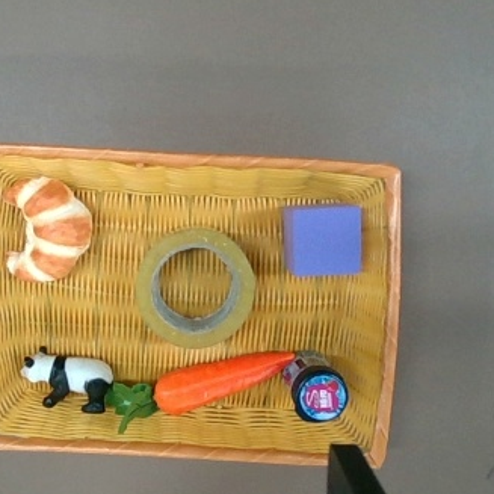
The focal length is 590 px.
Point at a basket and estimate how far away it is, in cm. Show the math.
Location: (142, 197)
Endpoints: (167, 454), (182, 154)
Span in the image = √((182 − 167)² + (454 − 154)²) = 300 px
Physical span ≈ 27.6 cm
Depth = focal length × physical span / span in the image = 590 × 27.6 / 300 = 54.3 cm
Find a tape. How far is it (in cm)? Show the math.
Location: (189, 333)
Endpoints: (143, 314), (247, 261)
Span in the image = √((247 − 143)² + (314 − 261)²) = 117 px
Physical span ≈ 10.7 cm
Depth = focal length × physical span / span in the image = 590 × 10.7 / 117 = 54.0 cm
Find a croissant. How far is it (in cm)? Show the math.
Location: (58, 219)
Endpoints: (46, 177), (50, 279)
Span in the image = √((50 − 46)² + (279 − 177)²) = 102 px
Physical span ≈ 9.6 cm
Depth = focal length × physical span / span in the image = 590 × 9.6 / 102 = 55.5 cm
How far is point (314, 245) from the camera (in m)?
0.522
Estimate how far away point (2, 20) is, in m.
0.562
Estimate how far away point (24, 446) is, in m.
0.542
